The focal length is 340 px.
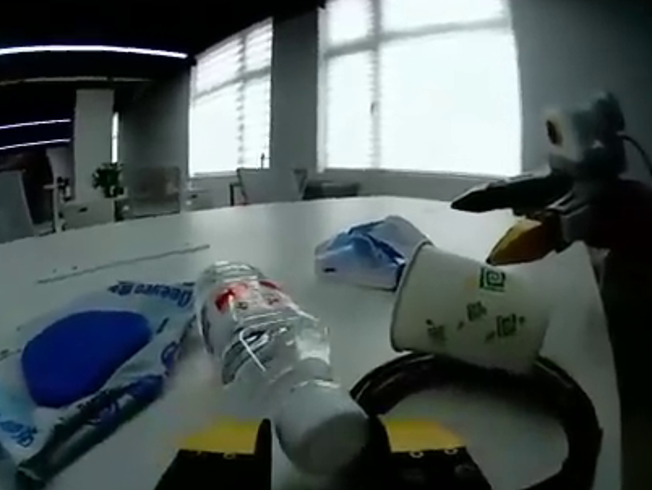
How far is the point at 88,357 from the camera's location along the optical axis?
17.0 cm

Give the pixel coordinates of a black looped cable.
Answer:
(549,406)

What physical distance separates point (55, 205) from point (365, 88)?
8.755 ft

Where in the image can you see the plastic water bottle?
(276, 361)

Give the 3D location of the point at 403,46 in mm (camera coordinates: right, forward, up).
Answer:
(609, 2381, 1604)

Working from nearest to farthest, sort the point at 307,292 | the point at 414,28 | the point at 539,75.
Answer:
the point at 307,292, the point at 539,75, the point at 414,28

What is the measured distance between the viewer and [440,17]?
2.119 metres

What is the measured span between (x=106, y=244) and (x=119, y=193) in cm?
282.9

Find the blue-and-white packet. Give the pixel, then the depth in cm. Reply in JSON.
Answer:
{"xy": [68, 369], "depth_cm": 15.3}

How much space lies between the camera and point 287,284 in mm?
368

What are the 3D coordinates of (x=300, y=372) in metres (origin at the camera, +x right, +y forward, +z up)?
(-0.009, 0.121, -0.047)

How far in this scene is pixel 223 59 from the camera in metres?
3.762

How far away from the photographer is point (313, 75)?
113.59 inches

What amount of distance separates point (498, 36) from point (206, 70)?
11.915ft

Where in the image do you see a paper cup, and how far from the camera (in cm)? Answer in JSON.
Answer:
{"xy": [469, 310], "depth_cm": 16.3}

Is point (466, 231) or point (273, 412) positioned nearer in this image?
point (273, 412)

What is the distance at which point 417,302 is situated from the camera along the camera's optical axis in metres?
0.175

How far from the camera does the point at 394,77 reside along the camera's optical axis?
8.148 ft

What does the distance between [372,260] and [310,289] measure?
2.81 inches

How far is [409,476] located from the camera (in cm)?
6.8

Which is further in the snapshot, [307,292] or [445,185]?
[445,185]
